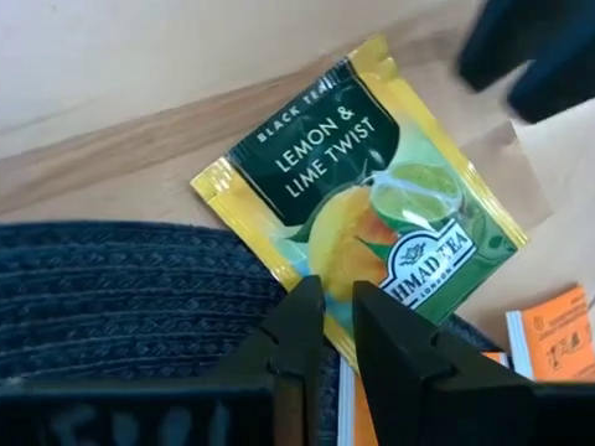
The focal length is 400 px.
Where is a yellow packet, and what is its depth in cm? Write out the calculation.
Pixel: (367, 198)
Endpoints: (283, 107), (449, 314)
Size in the image = √((449 - 283)² + (314 - 107)²) = 265 px
Physical size ≈ 6.8 cm
Distance from the camera = focal length · physical size / size in the image = 400 · 6.8 / 265 = 10.3 cm
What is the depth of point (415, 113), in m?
0.109
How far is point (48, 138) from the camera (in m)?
0.077
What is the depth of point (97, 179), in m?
0.079
